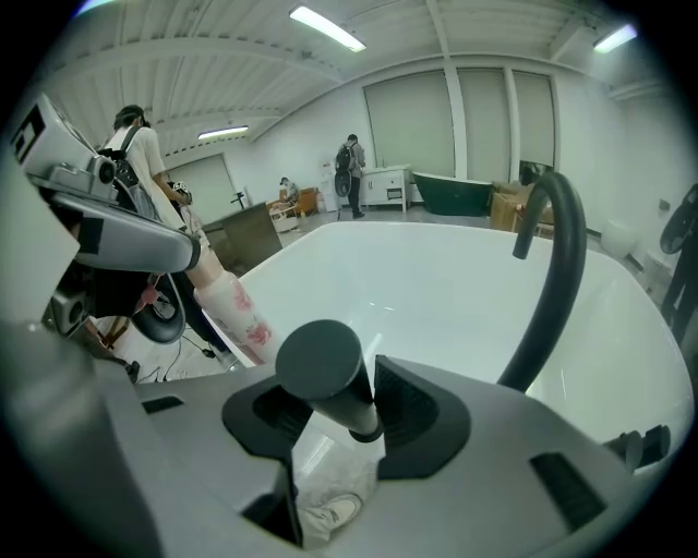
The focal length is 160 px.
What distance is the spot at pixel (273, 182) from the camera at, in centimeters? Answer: 460 cm
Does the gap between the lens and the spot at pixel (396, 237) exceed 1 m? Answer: No
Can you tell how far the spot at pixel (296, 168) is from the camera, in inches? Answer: 155 in
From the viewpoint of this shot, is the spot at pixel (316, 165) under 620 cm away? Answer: Yes
